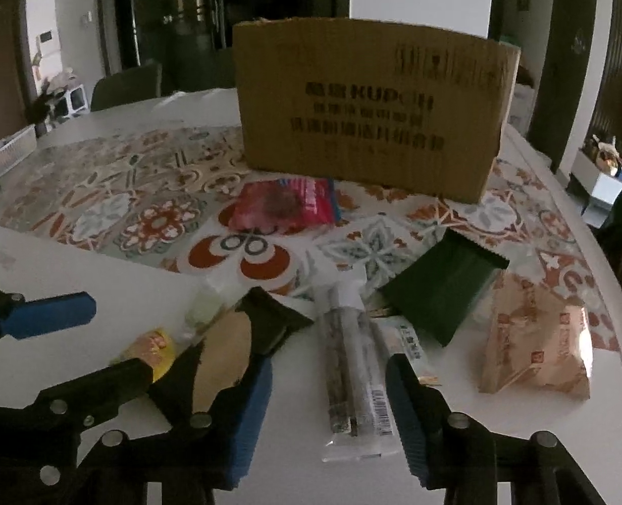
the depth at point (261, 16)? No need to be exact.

Approx. 1.27 meters

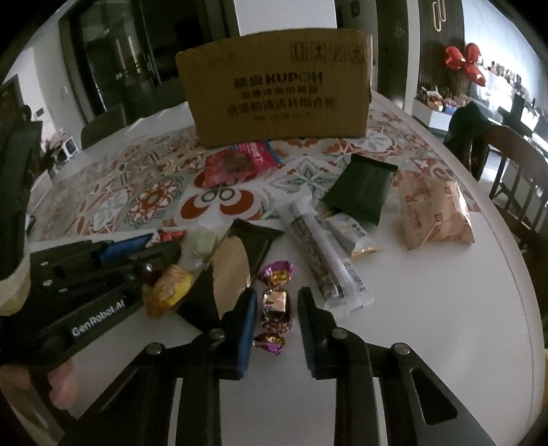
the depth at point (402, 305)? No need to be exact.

Approx. 0.11 meters

